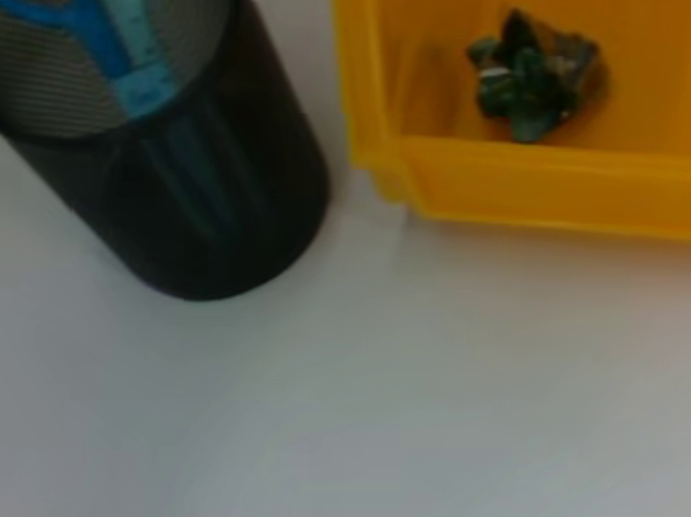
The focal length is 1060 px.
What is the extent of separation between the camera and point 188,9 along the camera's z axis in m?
0.318

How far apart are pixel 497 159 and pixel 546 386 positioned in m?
0.075

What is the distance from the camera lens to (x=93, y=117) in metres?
0.340

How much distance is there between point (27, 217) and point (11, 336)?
4.7 centimetres

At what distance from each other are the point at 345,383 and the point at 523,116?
0.103 metres

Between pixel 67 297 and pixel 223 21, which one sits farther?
pixel 67 297

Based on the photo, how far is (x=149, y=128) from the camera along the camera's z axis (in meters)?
0.278

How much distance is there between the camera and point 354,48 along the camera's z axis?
0.934ft

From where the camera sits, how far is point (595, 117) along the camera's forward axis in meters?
0.352

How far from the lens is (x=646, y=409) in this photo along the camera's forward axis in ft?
1.022

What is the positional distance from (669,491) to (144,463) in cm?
16.3

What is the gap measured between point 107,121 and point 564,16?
0.524ft

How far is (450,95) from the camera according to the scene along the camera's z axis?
0.359 metres

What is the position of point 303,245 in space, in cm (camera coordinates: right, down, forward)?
(-1.4, -0.4, 35.8)

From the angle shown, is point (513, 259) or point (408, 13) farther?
point (513, 259)

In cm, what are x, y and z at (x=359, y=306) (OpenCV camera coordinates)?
(0.5, 1.6, 34.8)

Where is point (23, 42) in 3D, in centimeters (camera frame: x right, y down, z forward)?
(-9.5, -6.4, 32.8)

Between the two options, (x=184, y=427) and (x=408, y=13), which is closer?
(x=408, y=13)

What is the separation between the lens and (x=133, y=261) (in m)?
0.347

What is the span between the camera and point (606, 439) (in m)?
0.310

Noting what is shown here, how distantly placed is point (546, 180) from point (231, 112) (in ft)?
0.291
